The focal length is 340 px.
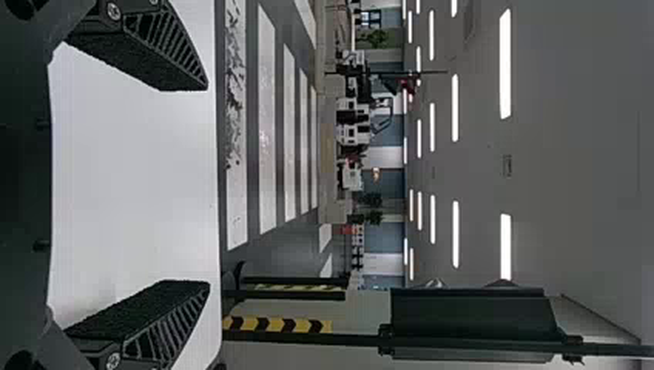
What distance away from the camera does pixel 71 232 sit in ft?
1.208

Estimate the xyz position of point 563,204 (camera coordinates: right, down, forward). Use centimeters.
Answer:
(197.4, 17.7, 283.5)

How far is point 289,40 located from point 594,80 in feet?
11.084

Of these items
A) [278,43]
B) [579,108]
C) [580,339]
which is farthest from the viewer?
[278,43]

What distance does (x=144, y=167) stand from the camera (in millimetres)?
488

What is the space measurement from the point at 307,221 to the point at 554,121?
3802 mm

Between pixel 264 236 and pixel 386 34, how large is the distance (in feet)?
33.525

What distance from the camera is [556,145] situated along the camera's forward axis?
2.942 meters

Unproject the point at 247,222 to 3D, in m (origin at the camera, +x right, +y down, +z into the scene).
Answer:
(-0.740, 0.343, 2.928)

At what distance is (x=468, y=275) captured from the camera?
18.321 feet

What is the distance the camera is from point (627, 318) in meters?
2.132

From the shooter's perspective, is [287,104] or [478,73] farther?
[478,73]

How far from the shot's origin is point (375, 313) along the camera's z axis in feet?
8.296

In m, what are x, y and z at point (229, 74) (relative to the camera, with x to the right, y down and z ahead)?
(-0.794, -0.839, 2.571)

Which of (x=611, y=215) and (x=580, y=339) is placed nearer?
(x=580, y=339)

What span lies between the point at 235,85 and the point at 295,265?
9.486ft

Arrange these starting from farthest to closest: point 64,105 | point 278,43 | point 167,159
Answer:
point 278,43 → point 167,159 → point 64,105

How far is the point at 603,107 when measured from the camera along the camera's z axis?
2333mm

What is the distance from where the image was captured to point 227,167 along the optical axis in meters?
2.545

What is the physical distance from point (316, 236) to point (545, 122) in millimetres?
4498

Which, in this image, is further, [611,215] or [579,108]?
[579,108]

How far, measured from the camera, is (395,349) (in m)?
1.489

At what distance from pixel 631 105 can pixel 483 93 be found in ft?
9.561
